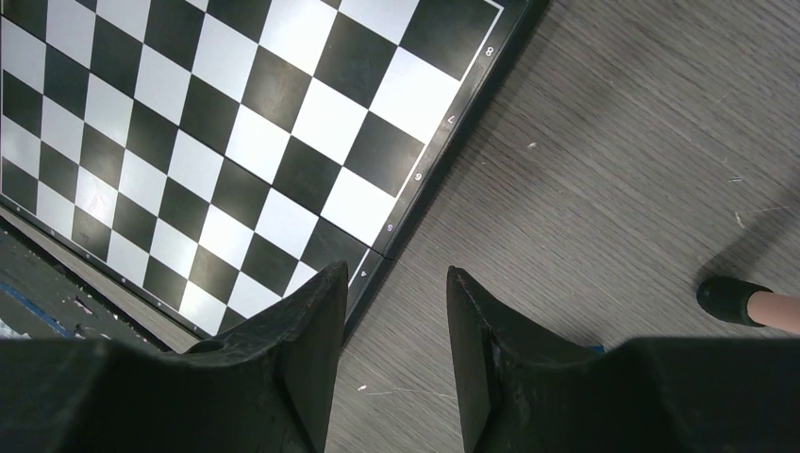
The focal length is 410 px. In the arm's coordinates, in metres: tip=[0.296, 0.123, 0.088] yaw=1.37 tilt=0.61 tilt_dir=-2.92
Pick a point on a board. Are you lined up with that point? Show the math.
Board: pixel (228, 131)
Going straight down, the gripper lands at: (436, 213)
Gap right in the picture ≈ -0.112 m
Gap up in the picture ≈ 0.043 m
Picture right, in the arm's axes = (cos(yaw), sin(yaw)) = (cos(1.37), sin(1.37)) = (0.199, 0.980)
Picture up, in the arm's axes = (-sin(yaw), cos(yaw)) = (-0.980, 0.199)
Move = gap right × picture right + gap up × picture up = -0.112 × (0.199, 0.980) + 0.043 × (-0.980, 0.199) = (-0.064, -0.101) m
Goal = tip + move = (0.296, 0.123) + (-0.064, -0.101) = (0.232, 0.022) m
Distance to move = √((-0.064)² + (-0.101)²) = 0.120 m
Lined up (within 0.02 m)? 0.120 ≥ 0.02, so no
